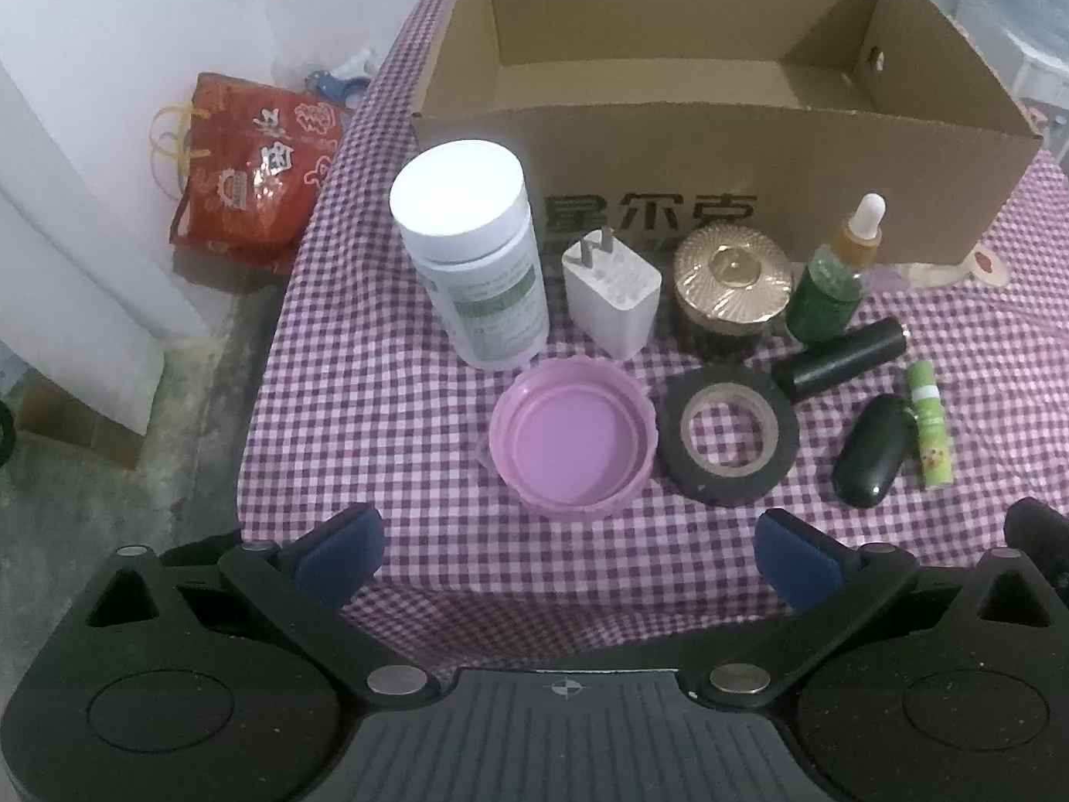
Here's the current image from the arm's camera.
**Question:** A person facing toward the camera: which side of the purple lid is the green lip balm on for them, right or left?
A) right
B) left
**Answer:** B) left

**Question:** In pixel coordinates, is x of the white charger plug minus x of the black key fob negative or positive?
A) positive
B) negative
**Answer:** B) negative

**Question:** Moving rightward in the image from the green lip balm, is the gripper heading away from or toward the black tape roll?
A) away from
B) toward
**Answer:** A) away from

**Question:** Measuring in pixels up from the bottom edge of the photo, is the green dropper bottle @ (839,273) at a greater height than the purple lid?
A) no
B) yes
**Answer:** B) yes

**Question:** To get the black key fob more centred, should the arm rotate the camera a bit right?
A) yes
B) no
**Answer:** A) yes

